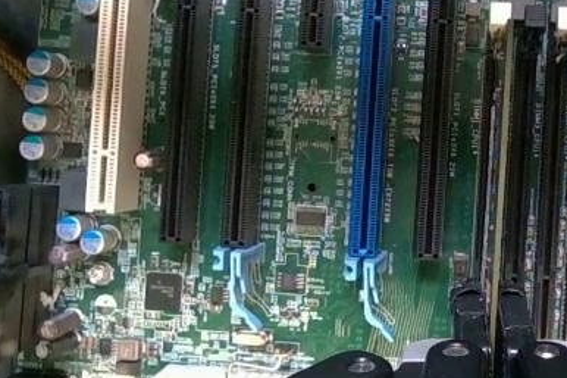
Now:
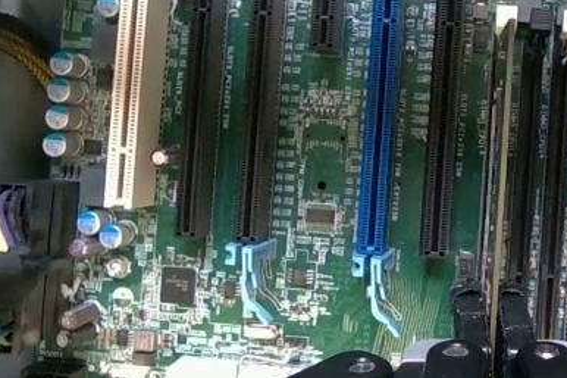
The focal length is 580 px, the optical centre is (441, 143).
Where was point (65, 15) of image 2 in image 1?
[42, 13]
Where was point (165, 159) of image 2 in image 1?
[149, 162]
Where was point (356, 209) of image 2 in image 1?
[347, 211]
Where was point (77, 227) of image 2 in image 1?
[56, 233]
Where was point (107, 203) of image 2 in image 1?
[89, 208]
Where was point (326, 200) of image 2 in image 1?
[317, 202]
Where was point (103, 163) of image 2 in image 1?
[84, 167]
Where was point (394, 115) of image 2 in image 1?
[385, 115]
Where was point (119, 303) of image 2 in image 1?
[102, 311]
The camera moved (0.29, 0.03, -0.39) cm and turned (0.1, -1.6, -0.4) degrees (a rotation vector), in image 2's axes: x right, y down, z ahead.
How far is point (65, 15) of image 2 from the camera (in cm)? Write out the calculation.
Match in image 1: (42, 13)
Lens distortion: small
Without the rotation = (42, 13) rotated by (-0.1, 1.6, 0.4) degrees = (66, 14)
Shift in x = 66 - 65 = 1 px, too small to triangulate
Depth by eye ≈ 20.0 cm
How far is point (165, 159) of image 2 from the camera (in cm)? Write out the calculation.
Match in image 1: (149, 162)
Lens distortion: small
Without the rotation = (149, 162) rotated by (-0.1, 1.6, 0.4) degrees = (169, 161)
Shift in x = 169 - 165 = 4 px, too small to triangulate
Depth by eye ≈ 18.8 cm
